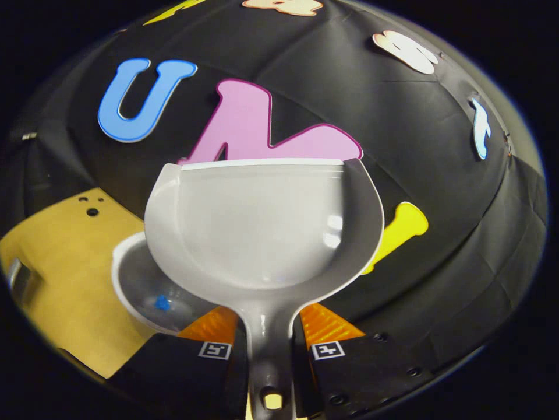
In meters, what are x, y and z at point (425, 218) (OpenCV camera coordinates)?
(0.444, 0.025, 0.436)

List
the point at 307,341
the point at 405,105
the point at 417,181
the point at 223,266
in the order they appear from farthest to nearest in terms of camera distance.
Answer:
the point at 417,181 > the point at 405,105 > the point at 223,266 > the point at 307,341

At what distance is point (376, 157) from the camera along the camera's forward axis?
36.6cm

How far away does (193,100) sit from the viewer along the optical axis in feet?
1.003

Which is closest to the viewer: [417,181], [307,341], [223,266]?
[307,341]

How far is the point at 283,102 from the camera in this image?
1.032 feet

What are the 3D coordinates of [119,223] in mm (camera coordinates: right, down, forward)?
(-618, 53, 526)

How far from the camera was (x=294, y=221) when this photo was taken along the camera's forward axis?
16.5 cm

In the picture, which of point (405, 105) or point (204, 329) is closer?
point (204, 329)

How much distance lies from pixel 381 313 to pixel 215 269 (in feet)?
3.011

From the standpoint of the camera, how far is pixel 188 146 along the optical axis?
0.368 m

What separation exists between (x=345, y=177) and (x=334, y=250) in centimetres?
8.0

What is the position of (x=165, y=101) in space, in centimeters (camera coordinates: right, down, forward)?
(-25.8, -28.8, 30.1)

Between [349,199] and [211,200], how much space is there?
12.9cm

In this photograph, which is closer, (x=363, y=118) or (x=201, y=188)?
(x=201, y=188)

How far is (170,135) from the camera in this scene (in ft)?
1.150

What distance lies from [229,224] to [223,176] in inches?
2.03

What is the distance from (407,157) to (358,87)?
0.215m

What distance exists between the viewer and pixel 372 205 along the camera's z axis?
0.497 feet

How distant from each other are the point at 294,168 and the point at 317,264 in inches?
3.93

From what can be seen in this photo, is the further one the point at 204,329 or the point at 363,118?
the point at 363,118

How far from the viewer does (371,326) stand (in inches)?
26.14

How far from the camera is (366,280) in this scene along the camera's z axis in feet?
1.958
